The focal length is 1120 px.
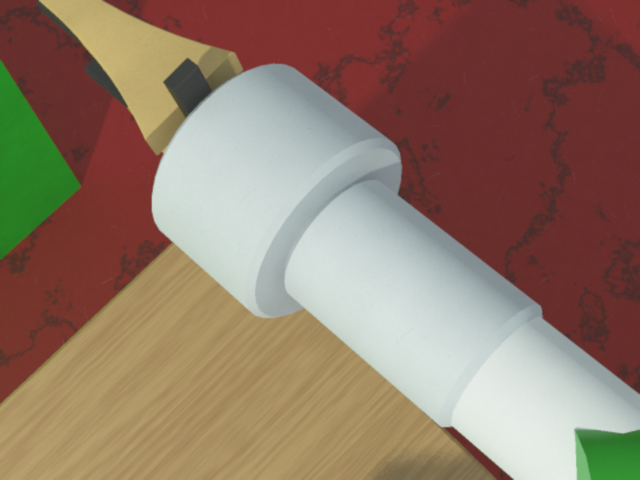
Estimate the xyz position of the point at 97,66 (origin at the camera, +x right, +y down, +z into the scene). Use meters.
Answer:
(-0.092, -0.072, 0.465)

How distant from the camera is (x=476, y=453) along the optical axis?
1316 mm

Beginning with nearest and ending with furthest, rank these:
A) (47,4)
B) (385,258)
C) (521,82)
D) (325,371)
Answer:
(385,258), (47,4), (325,371), (521,82)

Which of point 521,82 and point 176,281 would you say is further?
point 521,82

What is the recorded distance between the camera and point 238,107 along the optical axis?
1.229 ft

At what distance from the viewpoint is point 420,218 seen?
0.372 meters

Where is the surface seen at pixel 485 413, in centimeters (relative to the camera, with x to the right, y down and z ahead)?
(5.0, 5.3, 34.1)

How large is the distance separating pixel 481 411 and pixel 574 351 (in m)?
0.035

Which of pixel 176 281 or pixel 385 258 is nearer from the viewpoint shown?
pixel 385 258

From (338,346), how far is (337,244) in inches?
9.30

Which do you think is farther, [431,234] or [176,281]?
[176,281]

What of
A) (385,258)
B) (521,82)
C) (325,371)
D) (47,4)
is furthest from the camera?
(521,82)

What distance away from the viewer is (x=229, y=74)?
1.294 ft

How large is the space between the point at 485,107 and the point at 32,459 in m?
0.962

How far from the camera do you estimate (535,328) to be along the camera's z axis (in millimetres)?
347

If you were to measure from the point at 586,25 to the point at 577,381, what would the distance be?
119.5 centimetres

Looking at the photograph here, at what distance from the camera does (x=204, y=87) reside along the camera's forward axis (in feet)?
1.238

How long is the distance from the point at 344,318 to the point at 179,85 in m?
0.093

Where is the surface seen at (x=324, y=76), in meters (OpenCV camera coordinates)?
(0.006, -0.208, 1.431)

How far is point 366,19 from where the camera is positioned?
57.14 inches

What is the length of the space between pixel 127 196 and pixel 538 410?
1.102m

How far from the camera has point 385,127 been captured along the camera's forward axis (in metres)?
1.415

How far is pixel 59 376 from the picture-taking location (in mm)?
586
